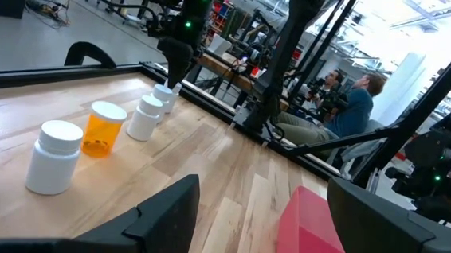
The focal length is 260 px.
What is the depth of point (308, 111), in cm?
213.1
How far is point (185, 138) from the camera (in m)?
0.537
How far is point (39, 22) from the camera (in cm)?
300.4
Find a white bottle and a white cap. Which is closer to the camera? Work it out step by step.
White bottle: pixel (55, 156), depth ≈ 24.8 cm
White cap: pixel (108, 111), depth ≈ 33.8 cm
Depths: 24.8 < 33.8
Closer: white bottle
